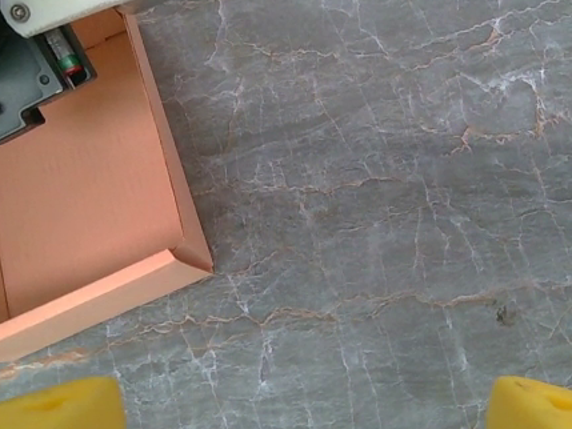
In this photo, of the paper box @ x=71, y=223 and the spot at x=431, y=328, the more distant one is the paper box @ x=71, y=223.
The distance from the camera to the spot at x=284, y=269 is 9 inches.
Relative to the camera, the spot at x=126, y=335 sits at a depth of 9 inches.
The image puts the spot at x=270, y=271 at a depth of 9 inches.
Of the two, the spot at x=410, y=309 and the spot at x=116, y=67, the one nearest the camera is the spot at x=410, y=309.
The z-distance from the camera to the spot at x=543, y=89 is 9 inches.
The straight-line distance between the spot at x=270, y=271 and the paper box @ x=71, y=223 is 4 inches.
